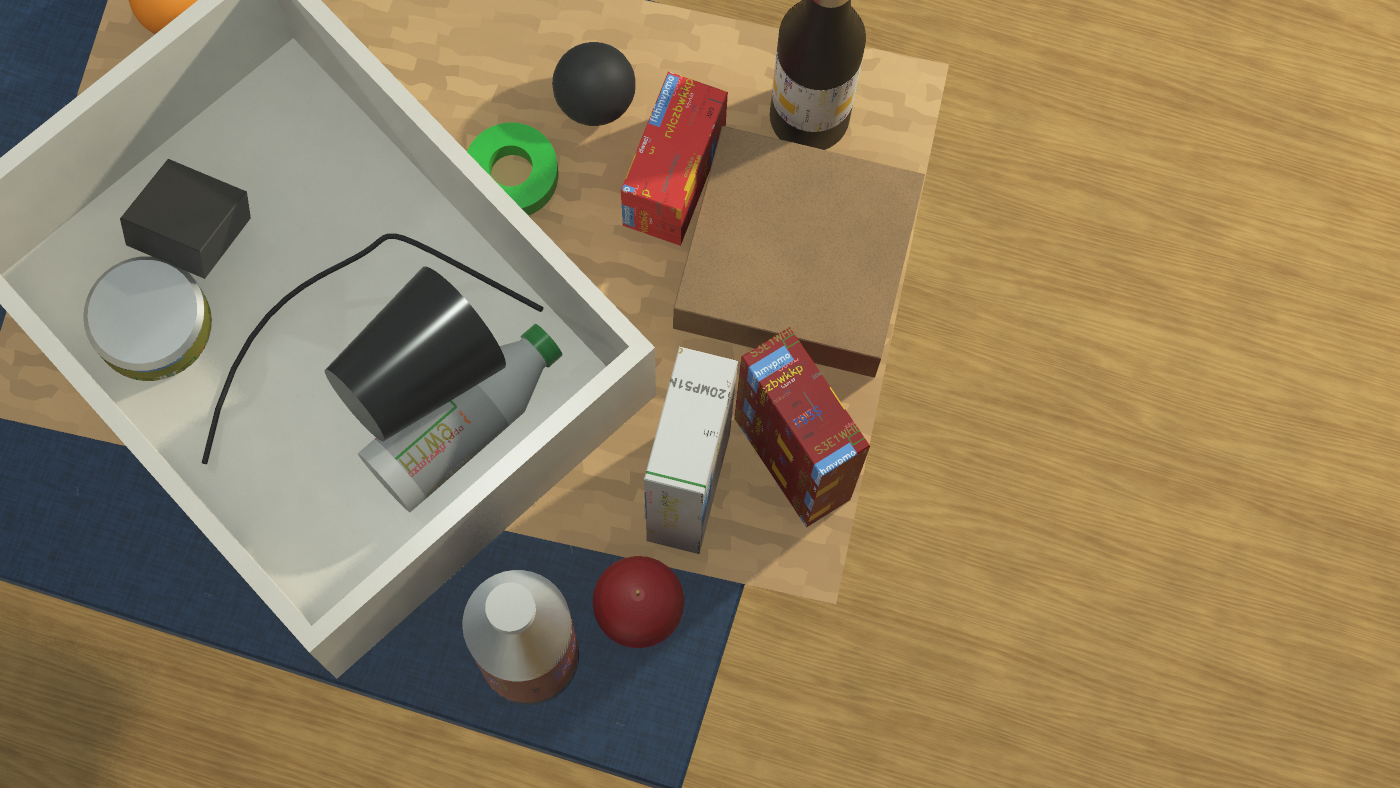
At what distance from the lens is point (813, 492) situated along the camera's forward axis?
144.5cm

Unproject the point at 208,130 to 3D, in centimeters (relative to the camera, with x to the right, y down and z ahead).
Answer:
(-36.3, -19.5, 161.3)

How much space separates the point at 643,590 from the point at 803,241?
276 millimetres

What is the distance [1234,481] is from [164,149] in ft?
4.04

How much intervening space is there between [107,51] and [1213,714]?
1.30 meters

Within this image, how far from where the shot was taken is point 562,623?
137.5cm

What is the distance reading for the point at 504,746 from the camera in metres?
2.24

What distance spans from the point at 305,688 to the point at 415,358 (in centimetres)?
90.8

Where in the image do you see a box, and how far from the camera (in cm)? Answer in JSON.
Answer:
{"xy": [799, 427], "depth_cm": 139.8}

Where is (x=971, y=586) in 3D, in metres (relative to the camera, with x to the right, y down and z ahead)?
(0.285, 0.202, 2.291)

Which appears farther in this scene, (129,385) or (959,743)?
(959,743)

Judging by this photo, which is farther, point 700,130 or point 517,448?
point 700,130

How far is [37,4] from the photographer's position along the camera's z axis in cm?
164.2

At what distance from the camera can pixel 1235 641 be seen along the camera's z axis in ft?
7.48

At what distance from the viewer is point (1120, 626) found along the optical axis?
7.487 feet

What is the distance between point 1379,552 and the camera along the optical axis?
2307 millimetres

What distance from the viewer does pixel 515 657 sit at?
135.9 cm

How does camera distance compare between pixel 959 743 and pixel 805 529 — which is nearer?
pixel 805 529
